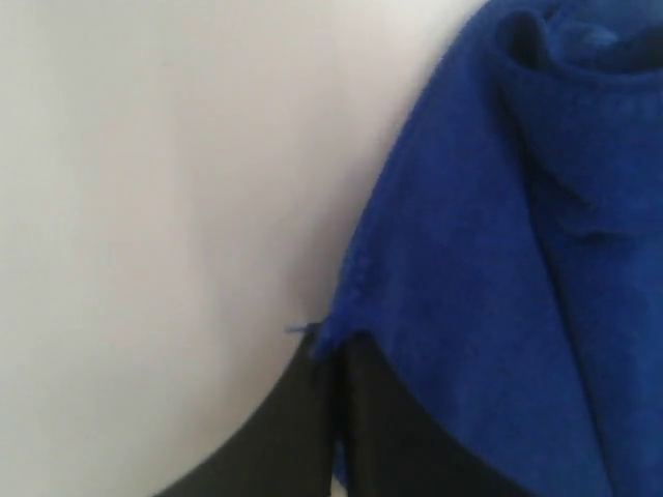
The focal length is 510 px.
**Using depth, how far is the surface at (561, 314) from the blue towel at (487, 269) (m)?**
Close to 0.032 meters.

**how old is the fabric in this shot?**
Can't tell its age from a photo.

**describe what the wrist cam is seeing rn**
A piece of dark blue fabric covers the right side of the view, with some folds toward the upper right. The rest is a plain pale surface, and dark gripper fingers come in from the bottom edge. The picture is a bit blurry.

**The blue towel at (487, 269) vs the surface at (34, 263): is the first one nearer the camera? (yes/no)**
no

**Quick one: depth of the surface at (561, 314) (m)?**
Roughly 0.170 meters.

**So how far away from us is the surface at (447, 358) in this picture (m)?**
The surface at (447, 358) sits about 0.154 meters away.

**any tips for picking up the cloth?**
Pinch a fold or an edge and lift slowly, since it's soft and will sag.

